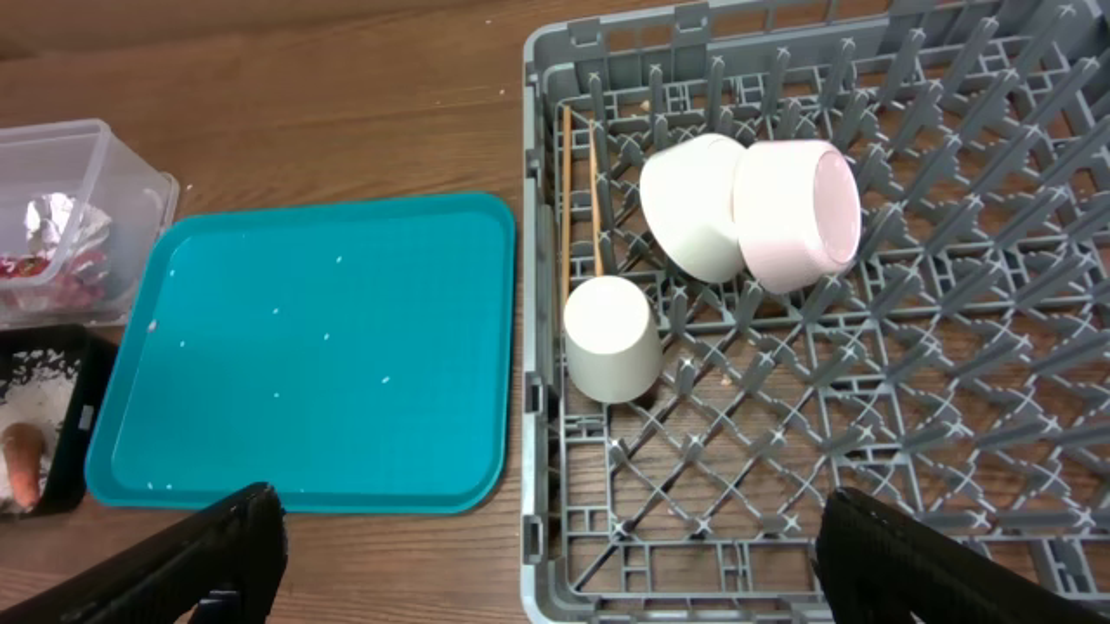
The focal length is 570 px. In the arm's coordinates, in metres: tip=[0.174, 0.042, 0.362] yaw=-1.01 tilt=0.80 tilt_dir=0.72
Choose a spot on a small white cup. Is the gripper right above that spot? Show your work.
Small white cup: at (614, 345)
Where the gripper would land: (626, 518)
Offset right in the image ≈ -0.001 m
Offset up in the image ≈ 0.104 m
Image right, in the arm's axes = (cos(yaw), sin(yaw)) = (cos(-1.01), sin(-1.01)) = (0.532, -0.847)
Image up, in the arm's axes = (-sin(yaw), cos(yaw)) = (0.847, 0.532)
Move = offset right · image right + offset up · image up = -0.001 · (0.532, -0.847) + 0.104 · (0.847, 0.532) = (0.088, 0.056) m
Target = tip + move = (0.174, 0.042) + (0.088, 0.056) = (0.262, 0.098) m
Length of the move = √(0.088² + 0.056²) = 0.104 m
Lined up (within 0.02 m)? 0.104 ≥ 0.02, so no
